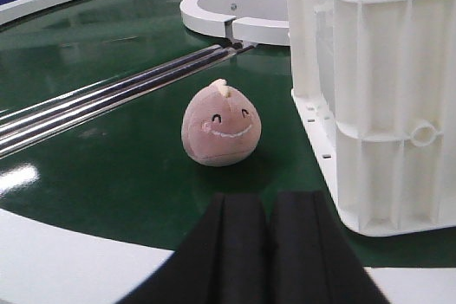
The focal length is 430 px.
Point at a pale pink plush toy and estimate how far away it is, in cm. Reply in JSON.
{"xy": [222, 127], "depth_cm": 39.1}
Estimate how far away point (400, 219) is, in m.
0.31
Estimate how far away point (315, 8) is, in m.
0.43
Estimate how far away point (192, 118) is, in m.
0.40
